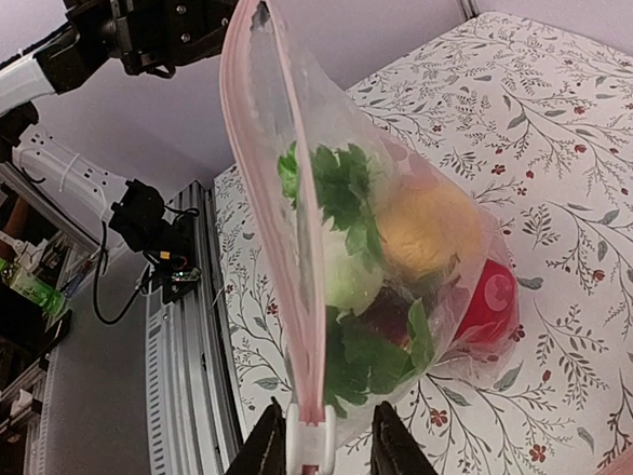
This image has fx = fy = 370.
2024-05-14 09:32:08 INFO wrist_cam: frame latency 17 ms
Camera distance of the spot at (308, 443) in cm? 7.5
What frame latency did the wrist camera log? 17 ms
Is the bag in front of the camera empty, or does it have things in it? The bag has several items in it, including green leafy ones.
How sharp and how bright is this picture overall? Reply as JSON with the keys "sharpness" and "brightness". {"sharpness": "slightly soft", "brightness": "moderate"}
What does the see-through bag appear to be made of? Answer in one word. Plastic
